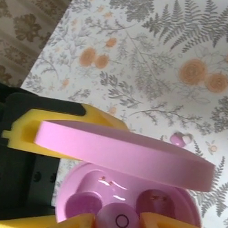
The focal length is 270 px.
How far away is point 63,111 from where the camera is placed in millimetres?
120

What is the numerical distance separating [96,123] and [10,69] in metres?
0.61

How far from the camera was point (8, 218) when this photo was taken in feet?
0.41

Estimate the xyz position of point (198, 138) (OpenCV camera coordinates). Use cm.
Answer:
(11.2, 3.3, 35.4)

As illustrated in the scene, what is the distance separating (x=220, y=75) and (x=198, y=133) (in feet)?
0.28

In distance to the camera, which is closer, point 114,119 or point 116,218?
point 116,218

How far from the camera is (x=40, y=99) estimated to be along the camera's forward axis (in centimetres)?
12.2

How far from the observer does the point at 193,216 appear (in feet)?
0.30

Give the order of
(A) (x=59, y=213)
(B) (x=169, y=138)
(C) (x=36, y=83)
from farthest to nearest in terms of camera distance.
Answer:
(C) (x=36, y=83) → (B) (x=169, y=138) → (A) (x=59, y=213)

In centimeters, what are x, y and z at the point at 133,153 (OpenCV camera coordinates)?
(0.5, 1.0, 6.7)

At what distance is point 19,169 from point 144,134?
267 mm

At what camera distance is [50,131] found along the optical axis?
0.265 ft

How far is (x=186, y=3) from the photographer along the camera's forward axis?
1.420 feet

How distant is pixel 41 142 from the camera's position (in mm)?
83

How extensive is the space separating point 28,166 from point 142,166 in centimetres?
11.1

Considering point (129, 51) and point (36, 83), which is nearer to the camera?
point (129, 51)

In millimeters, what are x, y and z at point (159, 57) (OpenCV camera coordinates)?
(72, -89, 430)

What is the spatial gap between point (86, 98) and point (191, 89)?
19.4cm

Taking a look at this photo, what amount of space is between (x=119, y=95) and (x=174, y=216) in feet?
1.19

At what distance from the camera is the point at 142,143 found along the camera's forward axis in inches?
2.77

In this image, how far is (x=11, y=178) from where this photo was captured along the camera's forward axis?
150mm

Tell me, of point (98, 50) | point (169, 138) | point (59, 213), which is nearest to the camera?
point (59, 213)

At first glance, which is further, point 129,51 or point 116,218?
point 129,51
